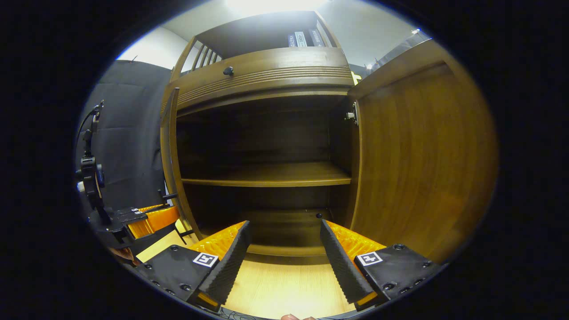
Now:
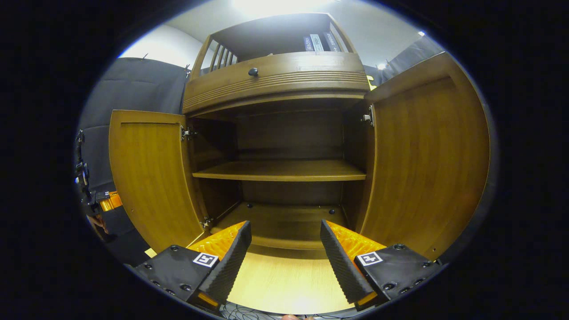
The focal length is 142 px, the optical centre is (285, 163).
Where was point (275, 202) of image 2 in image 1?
[261, 206]
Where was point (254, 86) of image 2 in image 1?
[232, 85]
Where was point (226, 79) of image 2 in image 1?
[204, 79]
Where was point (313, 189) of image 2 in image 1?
[300, 192]
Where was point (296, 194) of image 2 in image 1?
[282, 198]
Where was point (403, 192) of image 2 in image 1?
[393, 198]
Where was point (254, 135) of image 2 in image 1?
[237, 137]
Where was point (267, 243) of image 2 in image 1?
[254, 250]
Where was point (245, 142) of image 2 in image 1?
[228, 144]
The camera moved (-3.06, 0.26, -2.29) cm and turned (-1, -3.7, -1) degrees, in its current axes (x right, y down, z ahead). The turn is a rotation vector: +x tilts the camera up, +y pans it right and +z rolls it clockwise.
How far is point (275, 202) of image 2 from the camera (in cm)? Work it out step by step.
In image 1: (261, 206)
Lens distortion: too large to triangulate
Estimated depth ≈ 76.3 cm
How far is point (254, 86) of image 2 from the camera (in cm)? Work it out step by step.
In image 1: (232, 85)
Lens distortion: too large to triangulate
Estimated depth ≈ 30.5 cm
